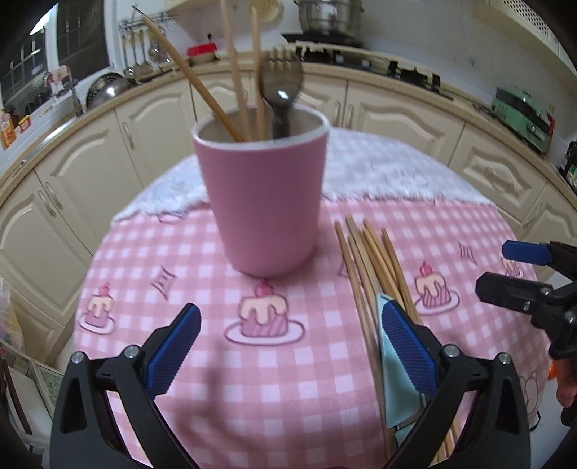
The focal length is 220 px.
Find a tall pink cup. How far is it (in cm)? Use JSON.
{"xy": [263, 188], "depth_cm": 10.8}
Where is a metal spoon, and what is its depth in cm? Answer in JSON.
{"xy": [281, 69], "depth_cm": 12.3}
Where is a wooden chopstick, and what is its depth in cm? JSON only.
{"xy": [261, 124], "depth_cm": 13.6}
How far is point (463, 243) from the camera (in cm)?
19.7
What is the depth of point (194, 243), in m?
0.193
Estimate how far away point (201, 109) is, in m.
0.941
